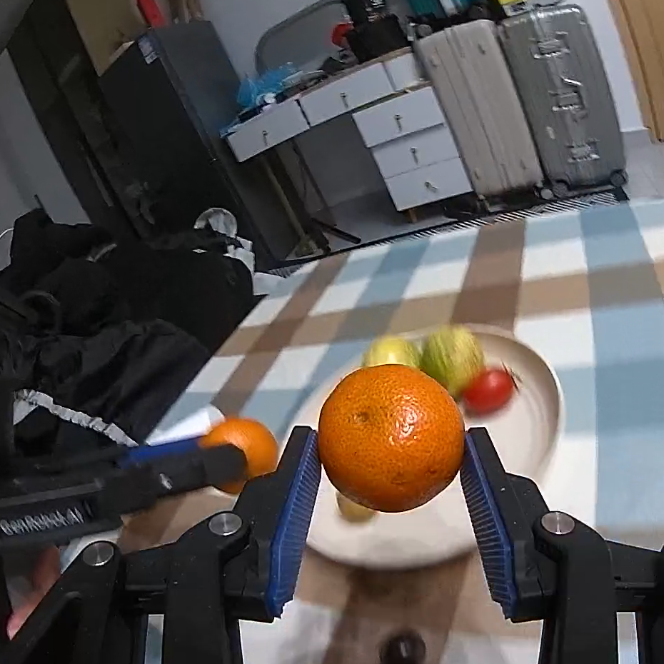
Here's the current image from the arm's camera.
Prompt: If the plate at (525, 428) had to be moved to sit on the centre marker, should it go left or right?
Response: Left

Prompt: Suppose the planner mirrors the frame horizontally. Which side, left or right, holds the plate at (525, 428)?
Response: Left

